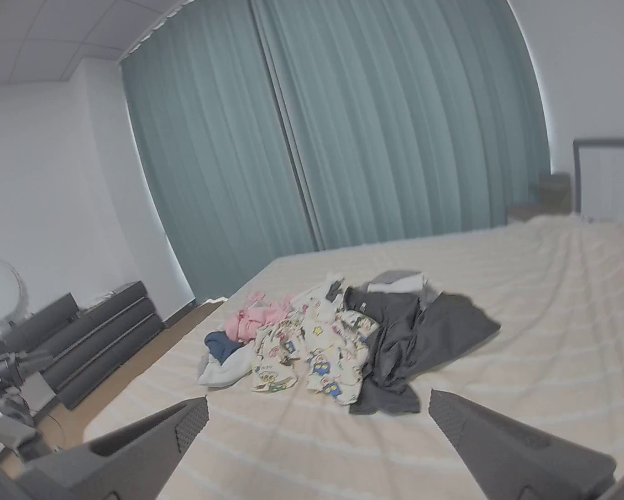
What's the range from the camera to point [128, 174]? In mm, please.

1926 mm

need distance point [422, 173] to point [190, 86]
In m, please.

1.973 m

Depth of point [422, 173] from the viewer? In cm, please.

142.8 cm

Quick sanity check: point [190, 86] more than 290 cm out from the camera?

no

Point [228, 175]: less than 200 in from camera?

yes

